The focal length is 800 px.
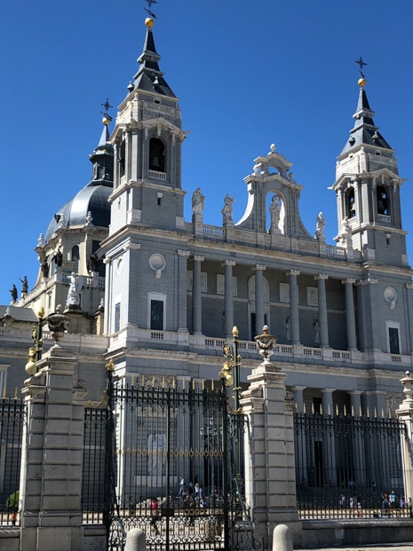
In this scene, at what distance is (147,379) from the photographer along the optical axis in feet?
159

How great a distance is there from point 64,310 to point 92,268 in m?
9.00

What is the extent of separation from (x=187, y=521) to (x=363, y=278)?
40.2m

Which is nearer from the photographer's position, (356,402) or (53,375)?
(53,375)

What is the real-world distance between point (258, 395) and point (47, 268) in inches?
2309

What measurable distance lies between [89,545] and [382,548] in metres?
8.62

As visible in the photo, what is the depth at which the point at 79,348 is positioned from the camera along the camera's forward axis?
50474 millimetres

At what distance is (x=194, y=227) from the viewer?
54.0 meters

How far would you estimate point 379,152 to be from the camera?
62804 mm

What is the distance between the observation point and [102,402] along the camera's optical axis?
20.6 m

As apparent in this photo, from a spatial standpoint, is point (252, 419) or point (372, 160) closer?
point (252, 419)

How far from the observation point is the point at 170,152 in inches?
2121

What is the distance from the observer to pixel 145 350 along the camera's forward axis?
4869 centimetres

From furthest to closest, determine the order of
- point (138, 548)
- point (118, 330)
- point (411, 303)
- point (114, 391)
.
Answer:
point (411, 303) → point (118, 330) → point (114, 391) → point (138, 548)

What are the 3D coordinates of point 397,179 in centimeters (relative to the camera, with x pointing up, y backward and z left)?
(747, -6232, -1486)

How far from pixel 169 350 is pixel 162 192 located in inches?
415

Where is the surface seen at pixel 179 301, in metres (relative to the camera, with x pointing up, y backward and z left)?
(-1.65, -51.48, 1.71)

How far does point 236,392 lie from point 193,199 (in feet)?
102

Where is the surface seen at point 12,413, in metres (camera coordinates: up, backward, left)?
(-3.29, -19.15, 4.62)

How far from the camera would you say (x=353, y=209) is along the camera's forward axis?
6305 cm

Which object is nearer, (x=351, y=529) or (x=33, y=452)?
(x=33, y=452)

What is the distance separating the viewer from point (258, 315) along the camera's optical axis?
55.2 m

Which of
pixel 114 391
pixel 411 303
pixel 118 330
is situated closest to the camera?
pixel 114 391
